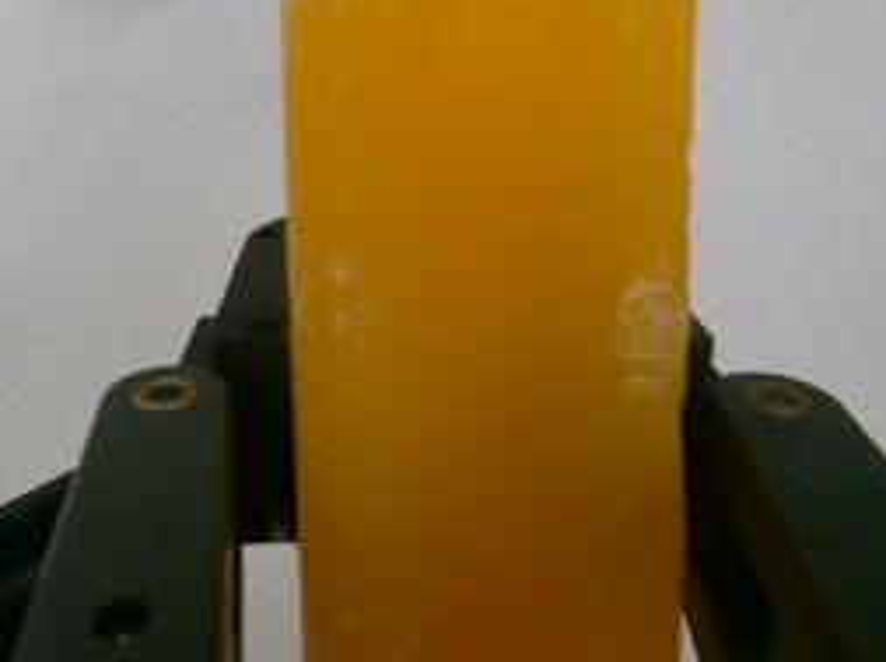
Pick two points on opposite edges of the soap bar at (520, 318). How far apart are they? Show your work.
Physical size: about 3.7 cm
Endpoints: (292, 318), (688, 318)
Size in pixels = 688 - 292 = 396 px
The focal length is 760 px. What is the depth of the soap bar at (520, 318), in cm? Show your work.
Depth = focal length * physical size / size in pixels = 760 * 3.7 / 396 = 7.1 cm
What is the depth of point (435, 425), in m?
0.07
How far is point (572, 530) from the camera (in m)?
0.07
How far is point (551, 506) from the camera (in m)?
0.07
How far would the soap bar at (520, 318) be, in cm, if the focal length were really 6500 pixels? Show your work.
Depth = focal length * physical size / size in pixels = 6500 * 3.7 / 396 = 60.7 cm
